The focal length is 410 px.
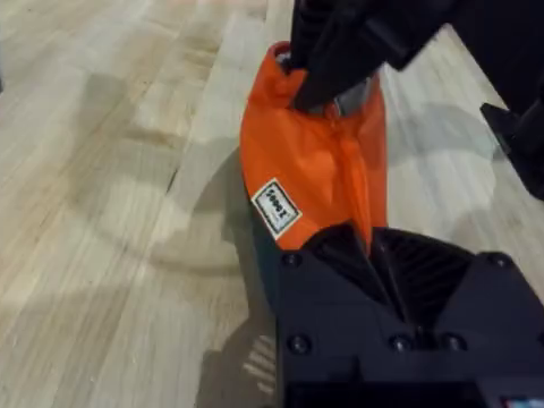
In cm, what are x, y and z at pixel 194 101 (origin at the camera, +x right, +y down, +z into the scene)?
(-7.1, -9.4, 37.8)

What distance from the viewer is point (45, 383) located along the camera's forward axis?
0.18 meters

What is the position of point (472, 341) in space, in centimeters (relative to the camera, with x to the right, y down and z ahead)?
(5.9, 4.1, 12.1)

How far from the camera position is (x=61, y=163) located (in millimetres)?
275

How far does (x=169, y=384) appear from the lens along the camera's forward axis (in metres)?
0.20

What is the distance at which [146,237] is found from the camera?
256 millimetres

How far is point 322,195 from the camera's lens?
199mm

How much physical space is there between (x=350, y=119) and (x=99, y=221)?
0.16 meters

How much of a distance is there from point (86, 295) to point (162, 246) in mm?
53

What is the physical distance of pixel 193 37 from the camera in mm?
467

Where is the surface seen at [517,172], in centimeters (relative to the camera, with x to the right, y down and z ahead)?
(30.1, -3.8, 50.6)

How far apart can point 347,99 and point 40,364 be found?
0.19 meters

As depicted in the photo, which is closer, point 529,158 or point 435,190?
point 435,190

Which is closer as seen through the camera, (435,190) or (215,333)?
(215,333)

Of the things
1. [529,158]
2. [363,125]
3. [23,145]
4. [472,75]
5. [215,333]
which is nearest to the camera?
[363,125]

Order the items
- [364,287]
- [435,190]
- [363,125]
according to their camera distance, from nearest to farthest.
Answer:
[364,287] < [363,125] < [435,190]

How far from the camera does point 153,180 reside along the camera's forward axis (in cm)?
29.3

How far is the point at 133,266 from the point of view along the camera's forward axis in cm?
23.9

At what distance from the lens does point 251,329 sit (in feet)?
0.77

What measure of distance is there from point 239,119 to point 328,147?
19.2cm

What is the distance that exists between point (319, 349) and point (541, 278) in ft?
1.10

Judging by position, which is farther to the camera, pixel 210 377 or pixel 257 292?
pixel 257 292

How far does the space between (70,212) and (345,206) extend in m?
0.17
